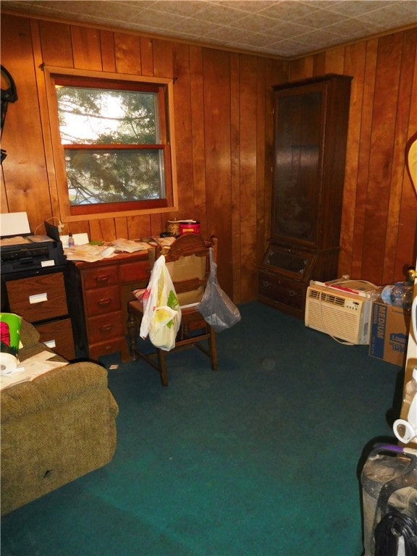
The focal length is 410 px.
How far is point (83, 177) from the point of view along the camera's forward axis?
319 cm

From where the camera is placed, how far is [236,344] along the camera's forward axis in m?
3.32

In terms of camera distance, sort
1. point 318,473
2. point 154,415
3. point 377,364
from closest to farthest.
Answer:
1. point 318,473
2. point 154,415
3. point 377,364

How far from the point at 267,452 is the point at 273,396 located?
508mm

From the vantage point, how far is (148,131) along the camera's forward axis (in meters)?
3.44

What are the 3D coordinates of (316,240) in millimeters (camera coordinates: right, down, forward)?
(964, -332, 3639)

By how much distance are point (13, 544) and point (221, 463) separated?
949 mm

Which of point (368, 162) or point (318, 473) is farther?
point (368, 162)

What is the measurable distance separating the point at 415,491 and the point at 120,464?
1391mm

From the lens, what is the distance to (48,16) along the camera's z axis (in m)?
2.73

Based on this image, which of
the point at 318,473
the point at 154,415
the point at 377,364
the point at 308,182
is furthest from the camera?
the point at 308,182

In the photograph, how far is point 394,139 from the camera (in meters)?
3.24

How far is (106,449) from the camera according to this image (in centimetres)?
189

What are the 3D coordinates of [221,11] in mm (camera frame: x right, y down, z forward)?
(83, -1744, 2672)

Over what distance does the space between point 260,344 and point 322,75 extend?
2265mm

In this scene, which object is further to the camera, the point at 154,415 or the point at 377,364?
the point at 377,364

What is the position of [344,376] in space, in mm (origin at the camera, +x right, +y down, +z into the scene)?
(934, 676, 2797)

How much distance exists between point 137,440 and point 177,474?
1.10 feet

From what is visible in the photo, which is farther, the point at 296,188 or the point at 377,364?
the point at 296,188

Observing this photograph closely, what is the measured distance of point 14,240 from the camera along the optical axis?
2682 mm

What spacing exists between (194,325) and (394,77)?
251cm

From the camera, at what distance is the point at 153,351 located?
3.28 metres

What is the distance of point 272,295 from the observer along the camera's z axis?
404 centimetres
